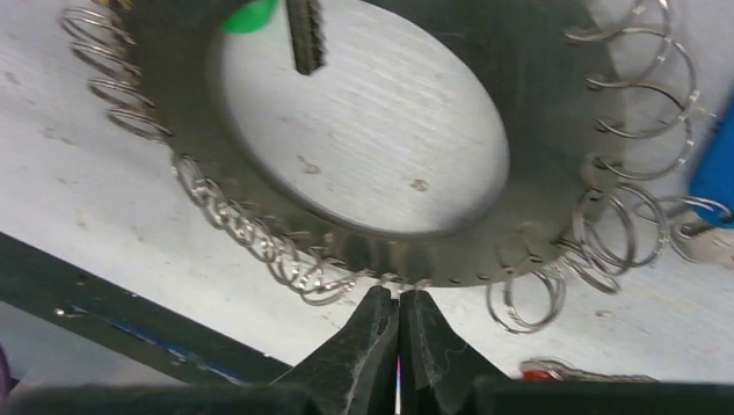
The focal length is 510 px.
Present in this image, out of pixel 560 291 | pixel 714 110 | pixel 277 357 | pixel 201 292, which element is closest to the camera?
pixel 714 110

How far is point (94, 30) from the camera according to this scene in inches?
6.20

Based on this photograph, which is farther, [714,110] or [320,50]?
[320,50]

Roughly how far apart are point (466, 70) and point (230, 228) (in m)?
0.129

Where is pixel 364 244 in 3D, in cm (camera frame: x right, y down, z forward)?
(0.0, 1.3, 18.1)

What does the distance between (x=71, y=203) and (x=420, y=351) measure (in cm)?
22.1

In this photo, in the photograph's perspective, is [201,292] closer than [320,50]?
No

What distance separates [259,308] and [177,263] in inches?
1.79

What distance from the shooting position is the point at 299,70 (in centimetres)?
13.6

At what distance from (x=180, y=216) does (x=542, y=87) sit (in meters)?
0.164

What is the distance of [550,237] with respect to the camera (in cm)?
14.4

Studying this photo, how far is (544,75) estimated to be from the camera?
0.107m

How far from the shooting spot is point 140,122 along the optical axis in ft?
0.595

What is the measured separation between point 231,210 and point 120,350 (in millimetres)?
279

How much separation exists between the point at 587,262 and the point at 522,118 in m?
0.058

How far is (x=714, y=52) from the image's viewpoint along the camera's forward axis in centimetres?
9.4

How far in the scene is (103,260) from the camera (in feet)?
0.948

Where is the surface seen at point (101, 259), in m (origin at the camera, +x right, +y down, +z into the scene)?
(-0.147, 0.029, 0.290)

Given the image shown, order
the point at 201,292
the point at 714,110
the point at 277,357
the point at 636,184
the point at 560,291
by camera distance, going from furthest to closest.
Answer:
the point at 277,357 > the point at 201,292 > the point at 560,291 > the point at 636,184 > the point at 714,110

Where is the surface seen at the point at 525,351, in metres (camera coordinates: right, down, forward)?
(0.065, 0.059, 0.198)

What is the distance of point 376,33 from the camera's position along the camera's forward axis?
0.397 ft

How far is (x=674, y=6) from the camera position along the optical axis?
0.092 meters

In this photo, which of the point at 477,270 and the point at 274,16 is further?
the point at 477,270
